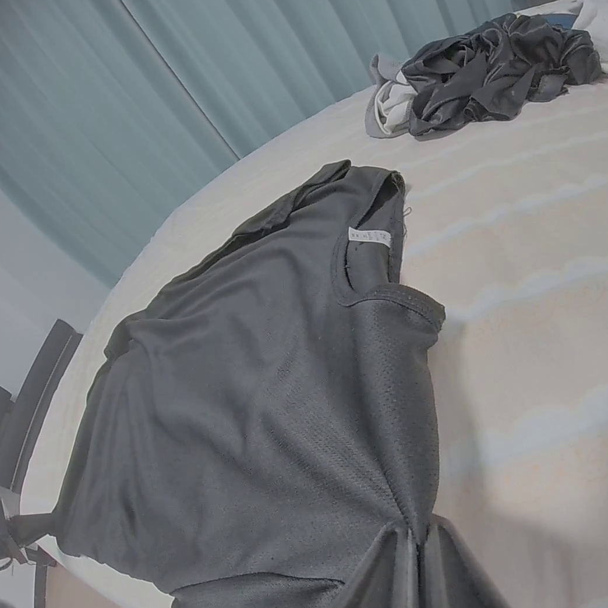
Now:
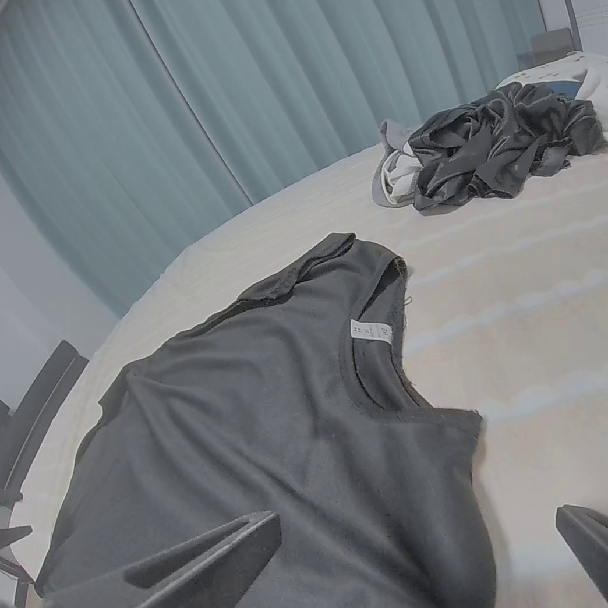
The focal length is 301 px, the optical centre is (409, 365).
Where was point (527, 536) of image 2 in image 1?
[543, 407]
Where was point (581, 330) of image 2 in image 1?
[583, 223]
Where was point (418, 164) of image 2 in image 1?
[412, 91]
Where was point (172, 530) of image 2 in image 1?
[173, 455]
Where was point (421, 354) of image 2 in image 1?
[423, 254]
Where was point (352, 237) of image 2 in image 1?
[347, 164]
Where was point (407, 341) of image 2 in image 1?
[407, 245]
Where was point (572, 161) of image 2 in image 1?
[569, 88]
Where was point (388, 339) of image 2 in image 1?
[387, 243]
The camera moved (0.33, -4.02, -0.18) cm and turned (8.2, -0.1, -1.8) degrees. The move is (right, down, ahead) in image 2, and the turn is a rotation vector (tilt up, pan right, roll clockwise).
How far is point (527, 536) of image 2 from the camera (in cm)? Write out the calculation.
Match in image 1: (543, 407)
Lens distortion: too large to triangulate
Depth ≈ 11.9 cm
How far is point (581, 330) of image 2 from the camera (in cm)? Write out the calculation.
Match in image 1: (583, 223)
Lens distortion: too large to triangulate
Depth ≈ 17.7 cm
